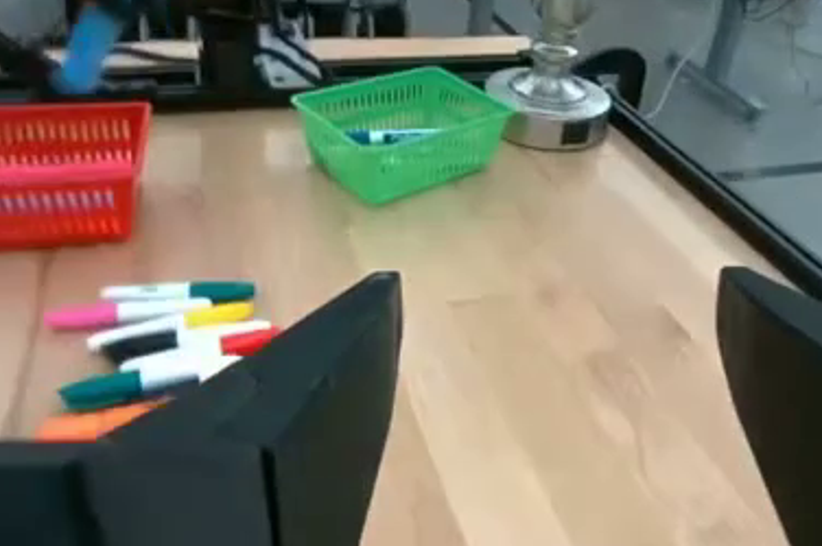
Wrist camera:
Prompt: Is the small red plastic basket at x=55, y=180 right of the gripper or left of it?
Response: I'm going with left.

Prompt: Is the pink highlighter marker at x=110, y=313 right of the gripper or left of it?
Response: I'm going with left.

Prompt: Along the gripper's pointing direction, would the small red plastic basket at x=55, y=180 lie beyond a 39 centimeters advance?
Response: Nope.

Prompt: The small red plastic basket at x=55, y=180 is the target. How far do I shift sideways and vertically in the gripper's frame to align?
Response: It's 27.5 centimeters left and 9.8 centimeters down.

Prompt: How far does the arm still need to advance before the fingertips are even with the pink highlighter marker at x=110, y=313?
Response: 25.4 centimeters along the approach axis.

